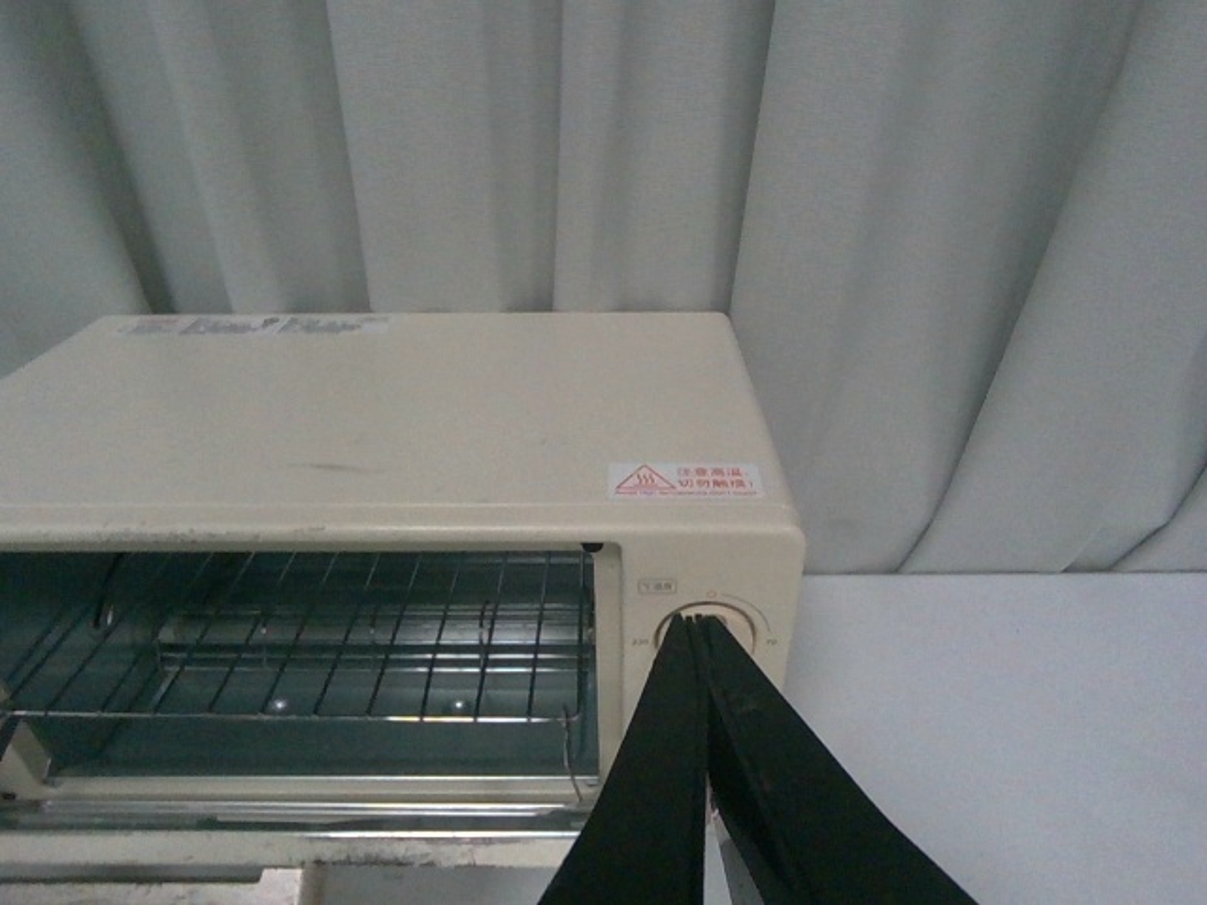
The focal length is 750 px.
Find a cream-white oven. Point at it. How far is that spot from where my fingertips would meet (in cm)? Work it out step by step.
Where the fingertips would meet: at (663, 630), depth ≈ 10.0 cm
Cream-white oven: at (510, 491), depth ≈ 26.9 cm
Ahead = object depth - fingertip depth = 26.9 - 10.0 = 16.9 cm
Right of the fingertips ≈ -4.2 cm
Down from the fingertips ≈ -1.2 cm
Straight-line distance = √(ahead² + right² + down²) = √(16.9² + (-4.2)² + (-1.2)²) = 17.5 cm
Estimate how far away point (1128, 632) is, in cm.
49.5
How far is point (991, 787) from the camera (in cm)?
40.0
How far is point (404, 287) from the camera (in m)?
0.41
